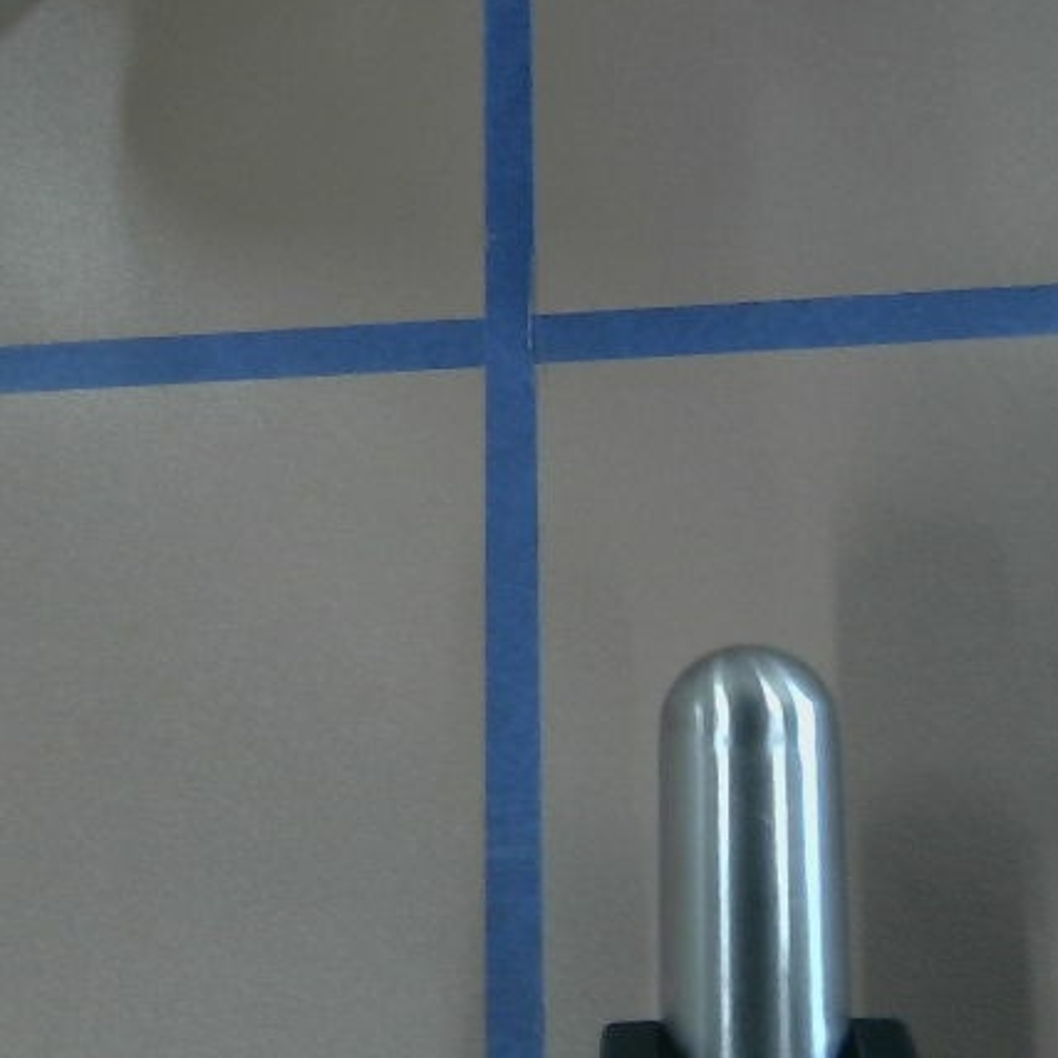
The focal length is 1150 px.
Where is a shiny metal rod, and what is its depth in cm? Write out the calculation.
Pixel: (754, 853)
Edge pixels: (662, 852), (841, 852)
Apparent size = 841 - 662 = 179 px
True size ~ 2.3 cm
Distance from the camera = focal length * true size / apparent size = 1150 * 2.3 / 179 = 14.8 cm
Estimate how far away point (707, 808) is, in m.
0.148
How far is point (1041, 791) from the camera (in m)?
0.194
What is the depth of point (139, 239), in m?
0.229
